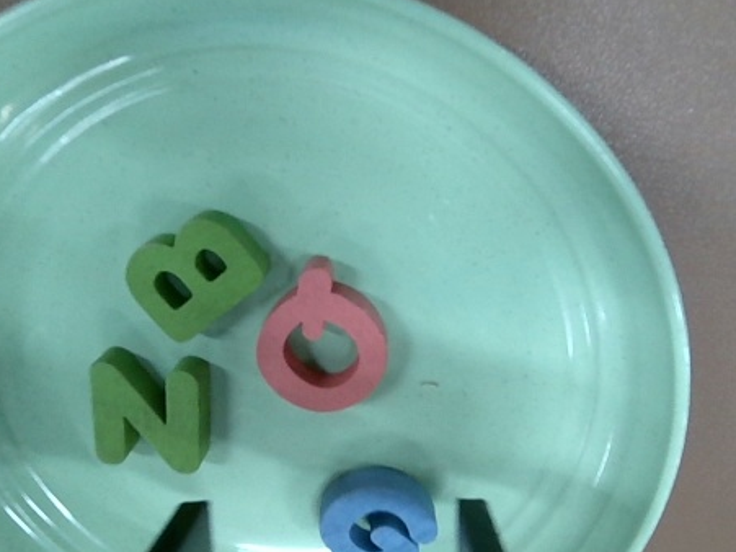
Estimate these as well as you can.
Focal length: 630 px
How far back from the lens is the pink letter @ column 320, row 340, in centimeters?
Approx. 15.9 cm.

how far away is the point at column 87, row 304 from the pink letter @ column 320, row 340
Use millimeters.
Approx. 60 mm.

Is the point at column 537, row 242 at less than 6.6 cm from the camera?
No.

